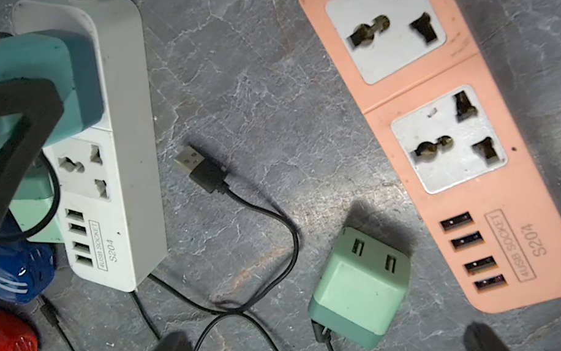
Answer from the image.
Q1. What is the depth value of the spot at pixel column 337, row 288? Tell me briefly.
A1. The camera is 21.2 cm from the spot at pixel column 337, row 288.

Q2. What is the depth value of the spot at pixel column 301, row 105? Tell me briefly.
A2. The camera is 20.5 cm from the spot at pixel column 301, row 105.

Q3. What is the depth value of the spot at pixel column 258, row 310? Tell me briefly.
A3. The camera is 28.3 cm from the spot at pixel column 258, row 310.

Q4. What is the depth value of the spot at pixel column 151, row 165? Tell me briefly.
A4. The camera is 25.5 cm from the spot at pixel column 151, row 165.

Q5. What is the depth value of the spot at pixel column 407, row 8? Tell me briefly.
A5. The camera is 13.8 cm from the spot at pixel column 407, row 8.

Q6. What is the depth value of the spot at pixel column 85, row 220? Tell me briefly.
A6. The camera is 25.8 cm from the spot at pixel column 85, row 220.

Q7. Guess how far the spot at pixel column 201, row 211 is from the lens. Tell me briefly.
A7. The depth is 26.3 cm.

